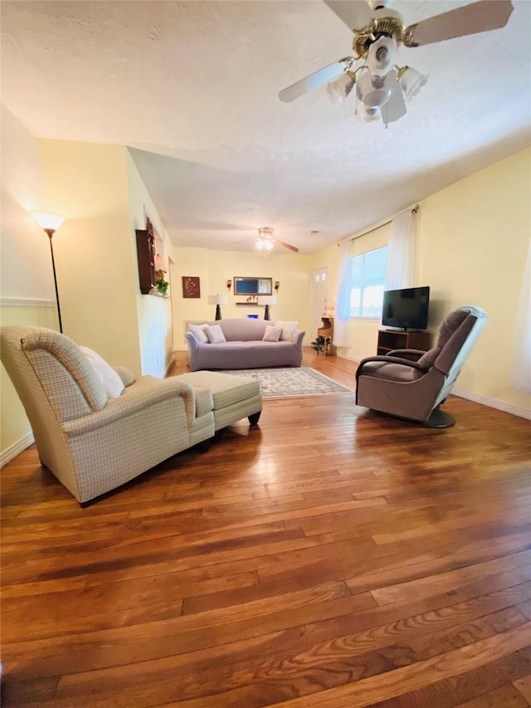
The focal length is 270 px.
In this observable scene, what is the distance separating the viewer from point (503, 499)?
1.54 meters

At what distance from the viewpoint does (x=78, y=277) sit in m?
2.57

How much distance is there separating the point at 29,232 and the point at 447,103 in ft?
11.1

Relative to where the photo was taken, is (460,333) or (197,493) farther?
(460,333)

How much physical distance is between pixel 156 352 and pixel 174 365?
138 centimetres

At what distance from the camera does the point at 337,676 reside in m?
0.79

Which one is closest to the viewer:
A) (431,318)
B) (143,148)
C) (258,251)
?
(143,148)

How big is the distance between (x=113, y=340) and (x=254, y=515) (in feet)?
7.25

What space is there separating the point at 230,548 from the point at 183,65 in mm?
2683

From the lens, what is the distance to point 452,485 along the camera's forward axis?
165 cm

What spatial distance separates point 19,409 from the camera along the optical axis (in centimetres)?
205

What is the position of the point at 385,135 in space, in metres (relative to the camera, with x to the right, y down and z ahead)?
(1.04, -1.89, 2.32)

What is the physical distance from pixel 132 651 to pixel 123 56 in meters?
2.81

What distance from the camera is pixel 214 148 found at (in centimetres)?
248

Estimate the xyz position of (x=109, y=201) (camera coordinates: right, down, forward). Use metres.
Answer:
(-1.47, -1.44, 2.53)

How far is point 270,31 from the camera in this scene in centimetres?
142

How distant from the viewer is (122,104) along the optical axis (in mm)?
1951

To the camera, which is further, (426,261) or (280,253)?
(280,253)

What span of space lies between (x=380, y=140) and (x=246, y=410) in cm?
267

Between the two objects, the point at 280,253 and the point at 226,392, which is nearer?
the point at 226,392

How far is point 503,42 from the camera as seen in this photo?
4.98 feet

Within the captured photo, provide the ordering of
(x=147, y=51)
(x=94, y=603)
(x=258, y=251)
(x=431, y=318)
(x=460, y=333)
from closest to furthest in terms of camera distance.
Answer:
(x=94, y=603)
(x=147, y=51)
(x=460, y=333)
(x=431, y=318)
(x=258, y=251)

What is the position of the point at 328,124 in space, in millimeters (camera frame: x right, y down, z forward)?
(508, -1858, 2180)
